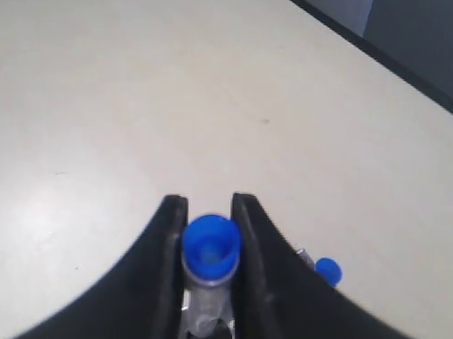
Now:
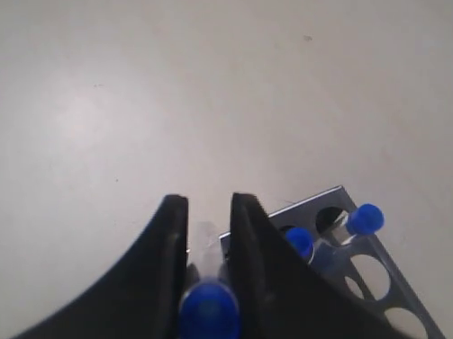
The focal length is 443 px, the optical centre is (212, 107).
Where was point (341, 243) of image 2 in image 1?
hidden
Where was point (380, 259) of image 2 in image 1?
hidden
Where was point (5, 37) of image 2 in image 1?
out of view
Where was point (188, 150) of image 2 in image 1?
hidden
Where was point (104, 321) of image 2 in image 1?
on the gripper
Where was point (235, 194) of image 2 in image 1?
on the gripper
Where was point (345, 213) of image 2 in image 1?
hidden
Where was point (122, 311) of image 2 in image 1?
on the gripper
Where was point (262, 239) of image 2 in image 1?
on the gripper
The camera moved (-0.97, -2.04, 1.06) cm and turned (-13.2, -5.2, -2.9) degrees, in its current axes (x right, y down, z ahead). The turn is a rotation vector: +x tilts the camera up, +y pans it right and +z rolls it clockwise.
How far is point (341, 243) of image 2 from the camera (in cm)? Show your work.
In image 1: hidden, so can't triangulate
Depth ≈ 20.9 cm
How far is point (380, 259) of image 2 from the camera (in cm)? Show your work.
In image 1: hidden, so can't triangulate
Depth ≈ 20.6 cm
